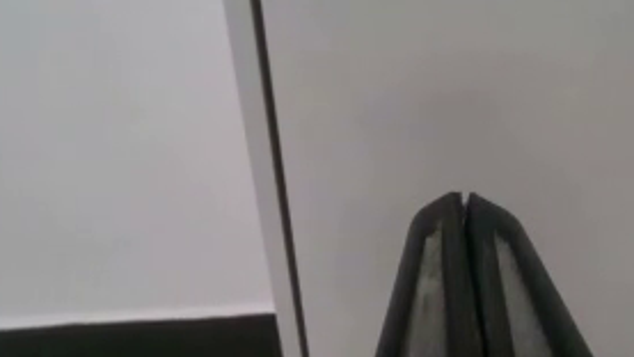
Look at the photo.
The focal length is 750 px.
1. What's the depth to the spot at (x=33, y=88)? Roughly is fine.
25 inches
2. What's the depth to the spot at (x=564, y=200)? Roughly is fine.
13 inches
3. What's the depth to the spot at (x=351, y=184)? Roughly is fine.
12 inches
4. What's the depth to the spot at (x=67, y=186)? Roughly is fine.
27 inches
